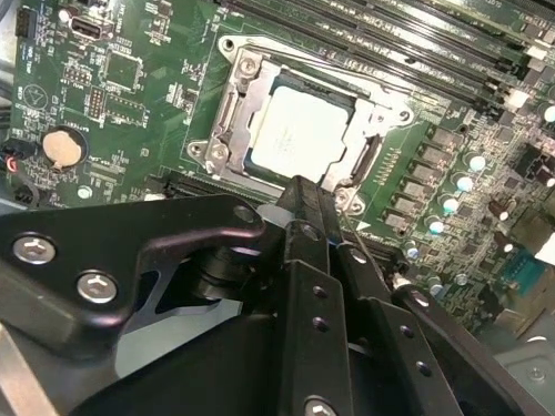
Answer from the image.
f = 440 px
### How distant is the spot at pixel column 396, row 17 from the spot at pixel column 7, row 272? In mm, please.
Approximately 196 mm.

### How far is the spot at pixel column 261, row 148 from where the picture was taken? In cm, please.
It's roughly 22.9 cm from the lens.

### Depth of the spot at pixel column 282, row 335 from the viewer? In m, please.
Roughly 0.078 m.

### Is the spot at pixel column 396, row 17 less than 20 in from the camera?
Yes.

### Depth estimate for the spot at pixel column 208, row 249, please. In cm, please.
It's roughly 10.3 cm from the lens.

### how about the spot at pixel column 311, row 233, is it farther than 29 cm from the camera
No.

